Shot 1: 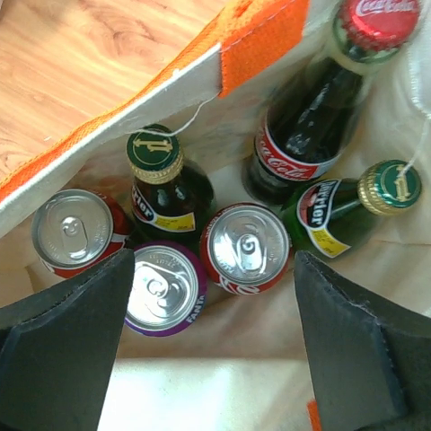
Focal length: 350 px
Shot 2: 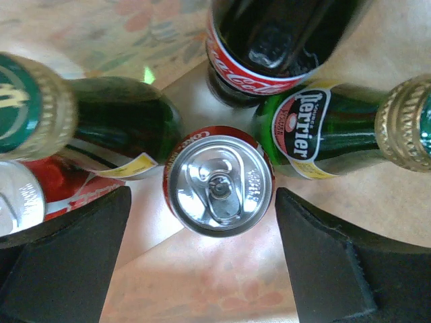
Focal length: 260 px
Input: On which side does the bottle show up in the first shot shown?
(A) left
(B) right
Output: B
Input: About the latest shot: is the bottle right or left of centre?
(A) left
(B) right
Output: B
